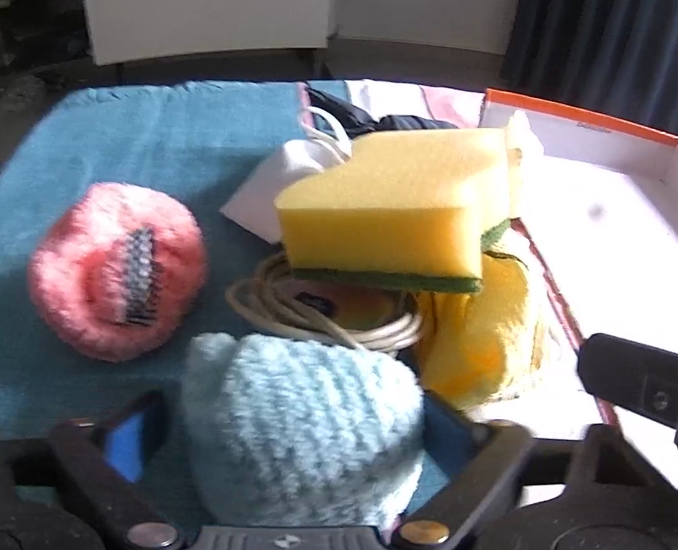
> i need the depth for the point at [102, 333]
Its depth is about 15.1 cm.
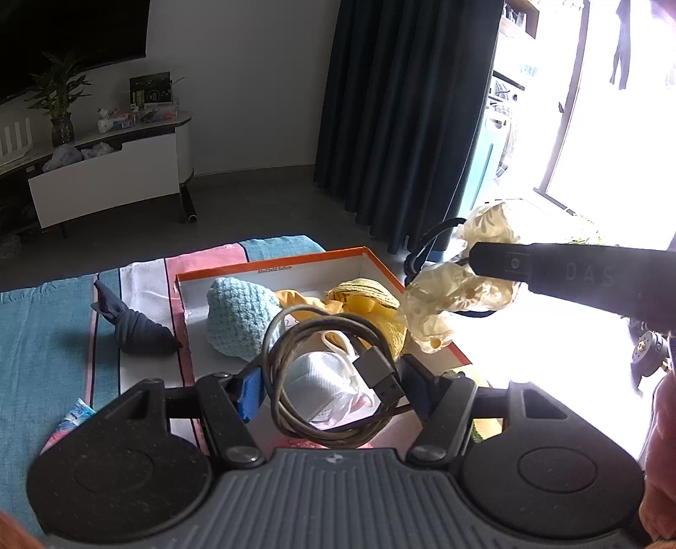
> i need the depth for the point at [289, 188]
Its depth is about 153.2 cm.
